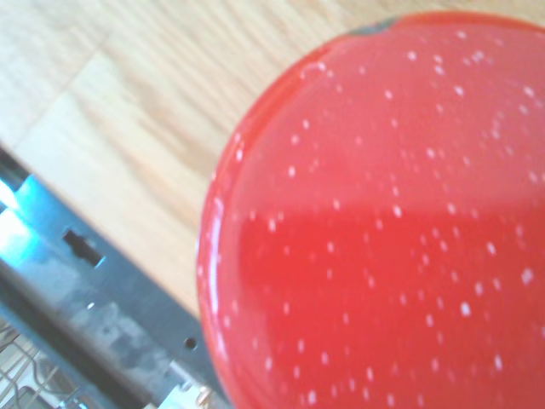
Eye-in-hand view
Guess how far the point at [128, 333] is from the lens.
about 24 centimeters
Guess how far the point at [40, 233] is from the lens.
about 24 centimeters
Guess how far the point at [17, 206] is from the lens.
about 24 centimeters
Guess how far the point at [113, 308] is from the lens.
about 24 centimeters
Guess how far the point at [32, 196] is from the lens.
about 24 centimeters
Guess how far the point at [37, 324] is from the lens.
about 24 centimeters
